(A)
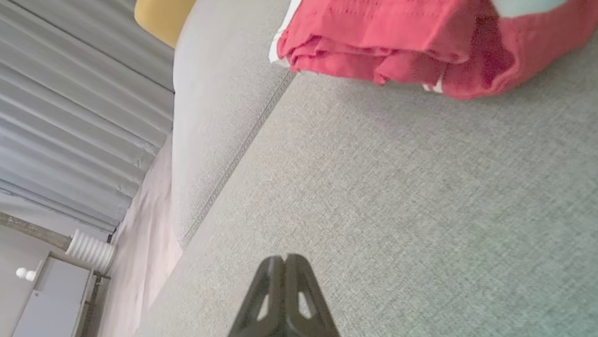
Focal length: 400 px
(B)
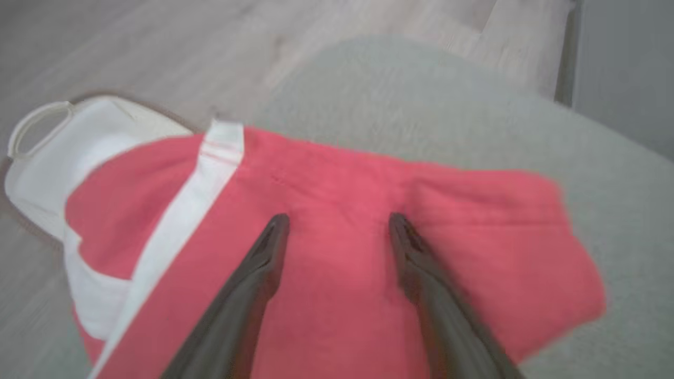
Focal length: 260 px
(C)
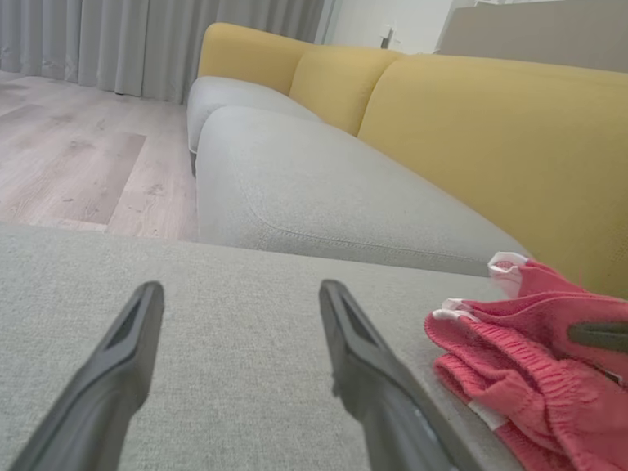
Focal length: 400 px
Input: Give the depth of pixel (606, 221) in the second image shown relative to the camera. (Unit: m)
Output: The depth is 0.17 meters.
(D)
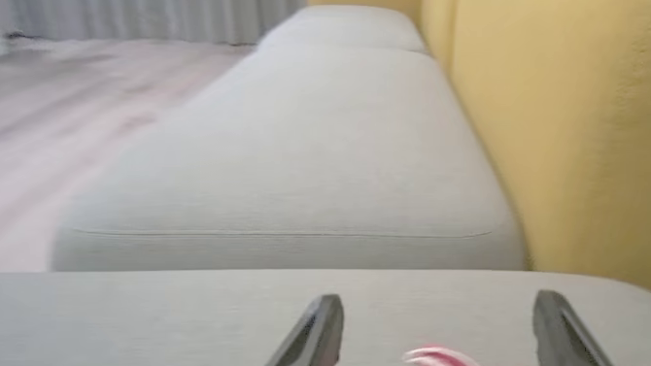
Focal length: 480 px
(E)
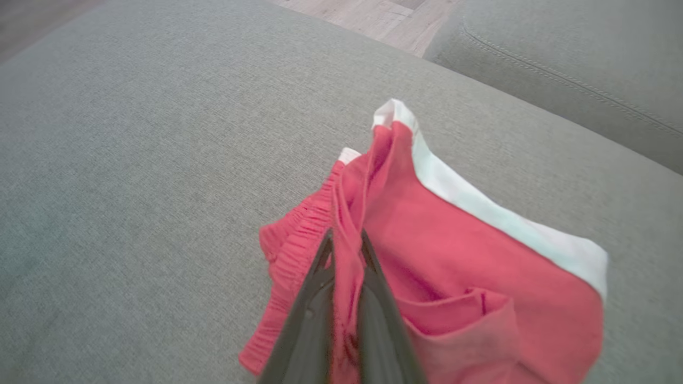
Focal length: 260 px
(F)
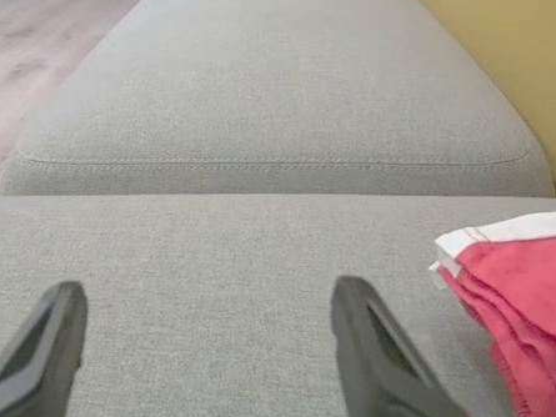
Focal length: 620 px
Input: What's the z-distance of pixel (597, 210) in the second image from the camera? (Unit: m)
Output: It's roughly 0.18 meters from the lens.
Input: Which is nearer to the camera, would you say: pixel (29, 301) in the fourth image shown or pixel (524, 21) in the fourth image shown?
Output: Pixel (29, 301) in the fourth image shown is nearer the lens.
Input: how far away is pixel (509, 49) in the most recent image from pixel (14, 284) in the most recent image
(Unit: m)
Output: It's about 0.70 meters.
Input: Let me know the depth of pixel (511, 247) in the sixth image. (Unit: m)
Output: The camera is 0.26 meters from pixel (511, 247) in the sixth image.
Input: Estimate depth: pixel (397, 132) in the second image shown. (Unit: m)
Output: About 0.20 meters from the camera.
